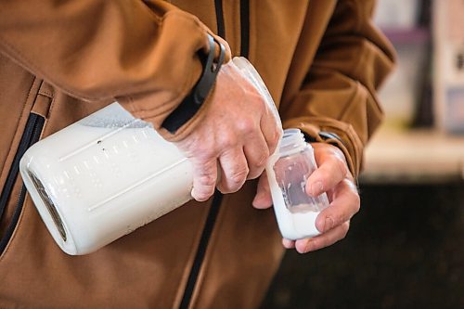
Prompt: Does the clear glass bottle have a width larger than 12 cm?
Response: Nope.

Prompt: Which is of larger size, the white plastic jug at 110,174 or the clear glass bottle? Answer in a sentence.
Response: Of the two objects, the white plastic jug at 110,174 and the clear glass bottle, the larger is the white plastic jug.

Prompt: Can I get the width of the white plastic jug at 110,174? Answer in a sentence.
Response: For the white plastic jug at 110,174, the width is 10.4 cm.

Prompt: Guess how far the white plastic jug at 110,174 is from the lens. Answer in a sentence.
Response: Along the camera's viewing axis, the white plastic jug at 110,174 is 97.7 cm out.

